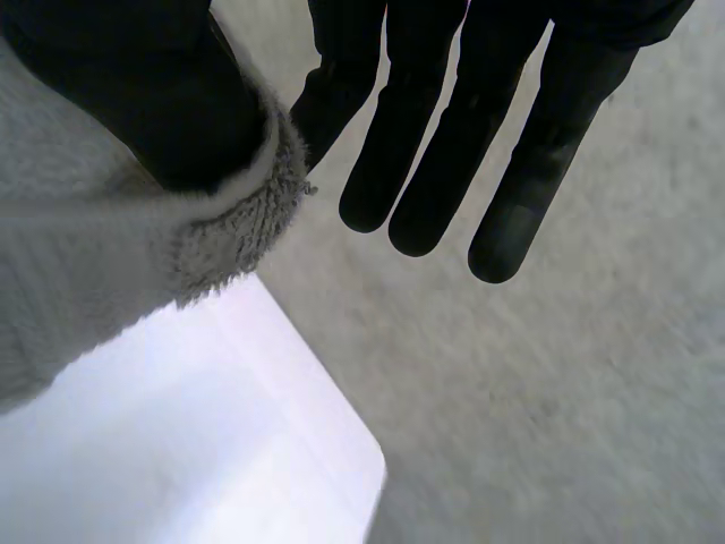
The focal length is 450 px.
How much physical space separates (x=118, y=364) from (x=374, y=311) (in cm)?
40.2

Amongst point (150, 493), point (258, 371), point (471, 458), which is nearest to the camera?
point (150, 493)

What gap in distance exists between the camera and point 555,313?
66.8cm

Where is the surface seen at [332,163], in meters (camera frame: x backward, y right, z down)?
(-0.719, -0.042, -0.168)

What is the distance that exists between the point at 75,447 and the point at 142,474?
62 mm

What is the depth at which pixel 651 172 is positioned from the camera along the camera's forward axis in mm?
608

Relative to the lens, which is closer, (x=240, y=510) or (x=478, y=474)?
(x=240, y=510)

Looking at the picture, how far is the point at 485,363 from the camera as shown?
70.7 cm

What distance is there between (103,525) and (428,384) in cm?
50.3

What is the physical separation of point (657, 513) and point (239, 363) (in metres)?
0.666

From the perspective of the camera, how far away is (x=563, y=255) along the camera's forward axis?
0.653 metres

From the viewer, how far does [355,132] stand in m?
0.701

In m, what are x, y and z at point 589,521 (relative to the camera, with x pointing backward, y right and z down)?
(-0.702, 0.367, 0.403)

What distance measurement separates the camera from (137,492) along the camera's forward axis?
37.8 cm

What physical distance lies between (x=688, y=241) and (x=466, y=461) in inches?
18.52

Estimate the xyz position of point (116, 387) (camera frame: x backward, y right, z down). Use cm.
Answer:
(-42.1, -23.0, 11.3)

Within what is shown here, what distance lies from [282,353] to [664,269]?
56.8 centimetres

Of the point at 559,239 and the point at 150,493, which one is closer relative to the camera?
the point at 150,493

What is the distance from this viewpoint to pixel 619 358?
65.5 cm

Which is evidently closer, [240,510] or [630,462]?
[240,510]

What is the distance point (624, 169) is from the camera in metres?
0.615

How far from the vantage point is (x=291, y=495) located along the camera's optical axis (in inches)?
20.56

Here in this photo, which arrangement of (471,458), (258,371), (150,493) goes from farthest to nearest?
(471,458), (258,371), (150,493)
